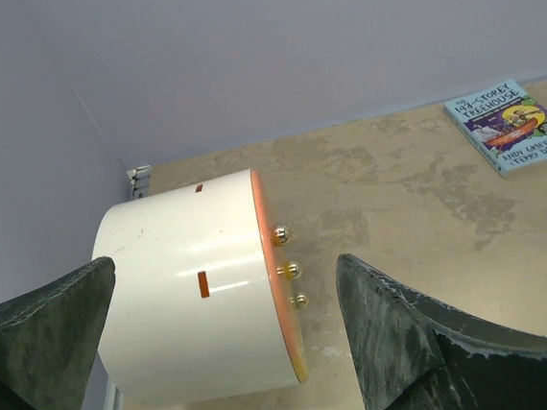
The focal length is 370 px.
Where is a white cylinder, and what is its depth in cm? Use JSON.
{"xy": [202, 326], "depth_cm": 31.3}
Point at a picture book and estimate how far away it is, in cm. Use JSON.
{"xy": [501, 119], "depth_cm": 65.9}
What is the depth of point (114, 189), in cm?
75.2
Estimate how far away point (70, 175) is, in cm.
59.8
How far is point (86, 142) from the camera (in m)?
0.678
